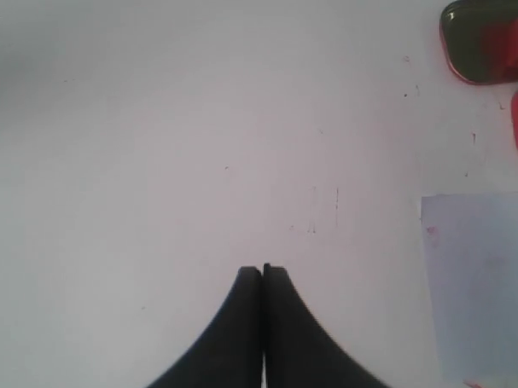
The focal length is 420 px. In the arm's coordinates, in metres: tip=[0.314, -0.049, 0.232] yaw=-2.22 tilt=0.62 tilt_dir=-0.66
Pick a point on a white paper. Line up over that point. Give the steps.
White paper: pixel (478, 282)
Going straight down, the gripper lands at: (255, 299)
Gap right in the image ≈ 0.176 m
Gap up in the image ≈ 0.013 m
Image right, in the arm's axes = (cos(yaw), sin(yaw)) = (cos(-2.22), sin(-2.22)) = (-0.605, -0.797)
Image up, in the arm's axes = (-sin(yaw), cos(yaw)) = (0.797, -0.605)
Move = gap right × image right + gap up × image up = 0.176 × (-0.605, -0.797) + 0.013 × (0.797, -0.605) = (-0.096, -0.148) m
New position = tip + move = (0.314, -0.049) + (-0.096, -0.148) = (0.218, -0.197) m
Length of the move = √((-0.096)² + (-0.148)²) = 0.176 m
Already lined up (within 0.02 m)? 0.176 ≥ 0.02, so no
